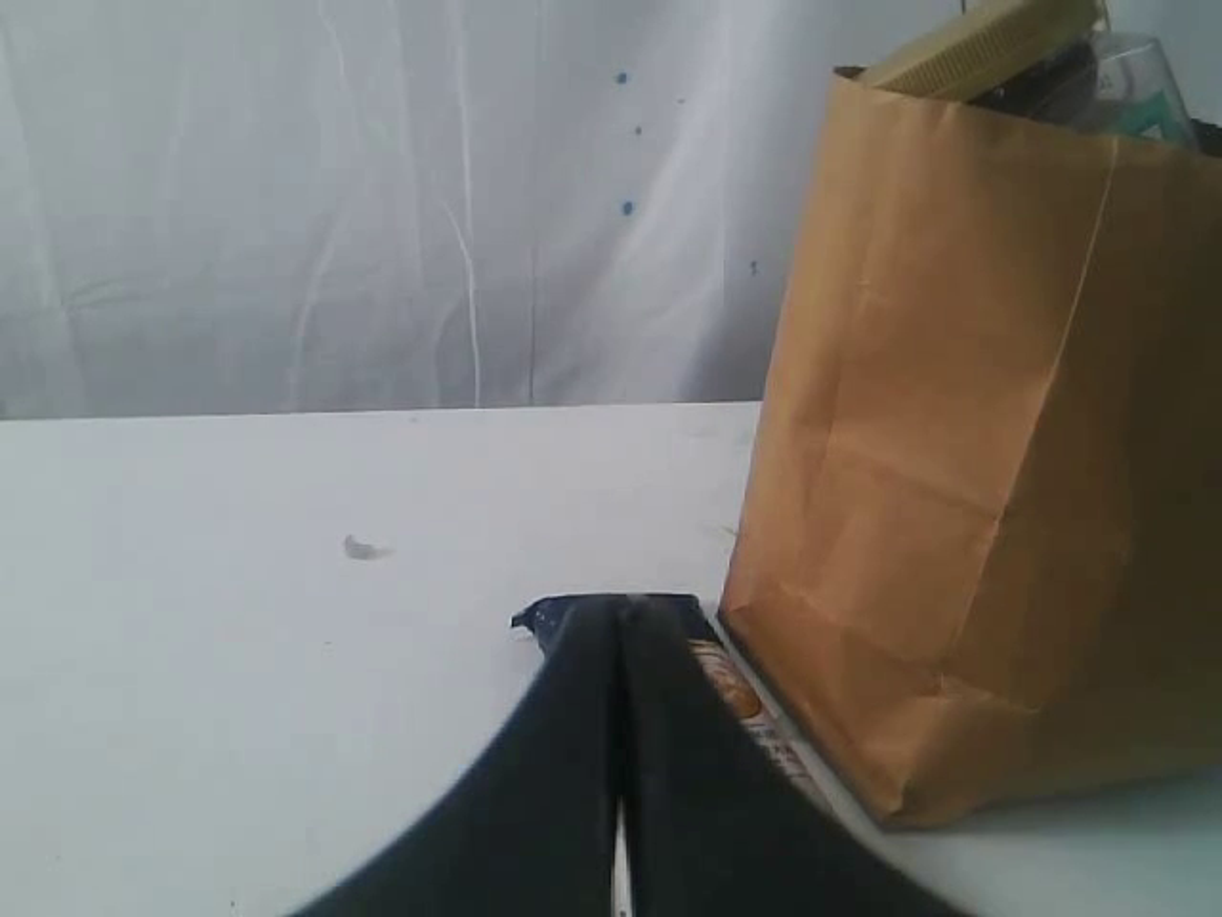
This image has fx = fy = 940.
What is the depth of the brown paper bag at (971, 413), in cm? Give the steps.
Real size ≈ 25.6 cm
Edges: (971, 107), (971, 809)
Size in the image = 809 - 107 = 702 px
Depth = focal length × real size / size in the image = 940 × 25.6 / 702 = 34.3 cm
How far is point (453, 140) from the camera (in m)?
0.732
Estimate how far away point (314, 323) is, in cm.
77.2
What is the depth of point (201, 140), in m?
0.700
